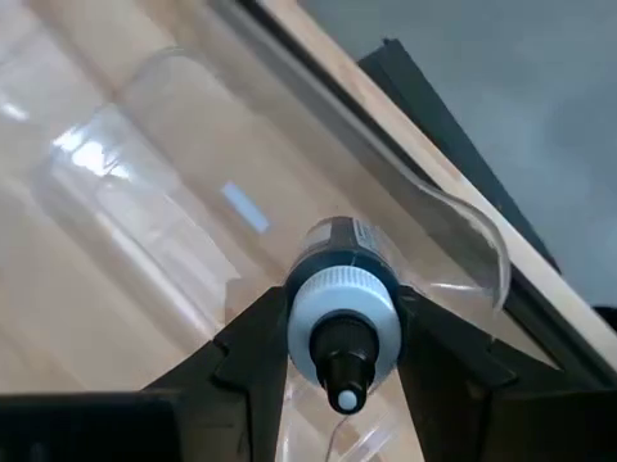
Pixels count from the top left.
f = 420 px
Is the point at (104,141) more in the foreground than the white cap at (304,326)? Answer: no
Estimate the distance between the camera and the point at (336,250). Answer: 0.107 meters
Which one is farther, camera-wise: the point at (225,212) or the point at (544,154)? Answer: the point at (544,154)
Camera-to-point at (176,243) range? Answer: 0.271 meters
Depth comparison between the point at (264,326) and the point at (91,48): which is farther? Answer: the point at (91,48)
